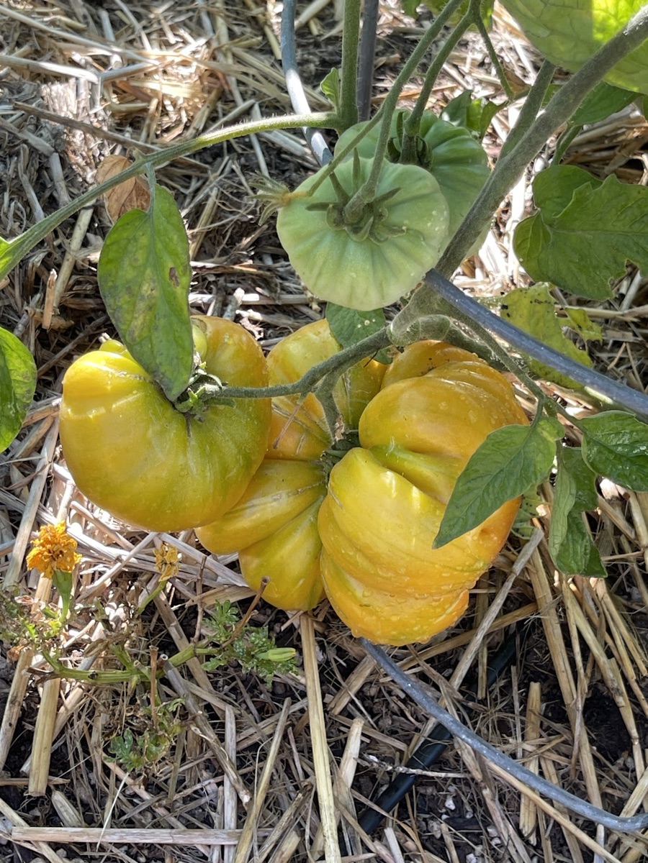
Can you estimate how wide the ribbed tomato at pixel 373,492 actually is? Roughly is fine. Reply in plain English. Answer: 0.11 m or so.
What's the end-to-end length of the green leaf at pixel 150,289? Roughly is fine. Reply in plain English. Answer: It's about 0.08 m long.
Which is farther from the spot the photo was taken from, the ribbed tomato at pixel 373,492 or the green leaf at pixel 150,289? Reply in plain English. Answer: The ribbed tomato, I'd say.
The green leaf at pixel 150,289 from the ribbed tomato at pixel 373,492, distance? Roughly is fine. Reply in plain English. Answer: roughly 0.14 m
